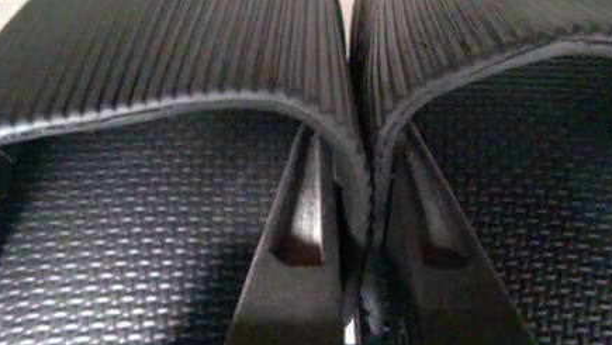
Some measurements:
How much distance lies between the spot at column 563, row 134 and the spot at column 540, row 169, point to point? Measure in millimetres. Around 14 mm.
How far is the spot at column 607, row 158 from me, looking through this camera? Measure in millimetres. About 140 mm from the camera.
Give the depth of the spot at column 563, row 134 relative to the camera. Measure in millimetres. About 144 mm from the camera.
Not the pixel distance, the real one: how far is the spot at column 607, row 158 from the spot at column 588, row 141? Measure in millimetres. Close to 7 mm.
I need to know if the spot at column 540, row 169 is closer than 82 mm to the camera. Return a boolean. False
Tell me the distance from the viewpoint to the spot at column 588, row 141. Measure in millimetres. About 143 mm from the camera.
